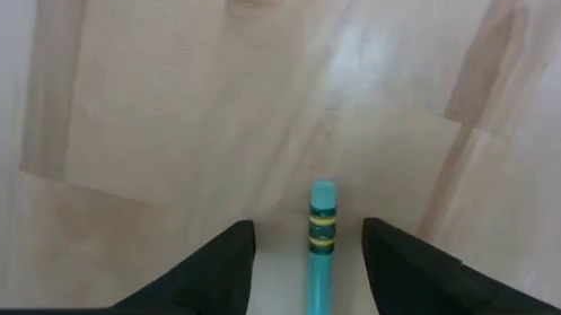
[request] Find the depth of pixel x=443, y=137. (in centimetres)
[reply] 9.9 centimetres, roughly.
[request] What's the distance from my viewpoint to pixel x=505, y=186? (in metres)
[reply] The camera is 0.104 metres from pixel x=505, y=186.
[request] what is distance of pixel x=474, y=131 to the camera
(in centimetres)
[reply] 9.9 centimetres, roughly.
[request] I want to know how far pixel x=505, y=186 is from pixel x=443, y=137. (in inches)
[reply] I'd say 1.0 inches.
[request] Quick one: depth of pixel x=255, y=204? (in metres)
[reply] About 0.101 metres.
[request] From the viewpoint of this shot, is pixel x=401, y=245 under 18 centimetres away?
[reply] yes
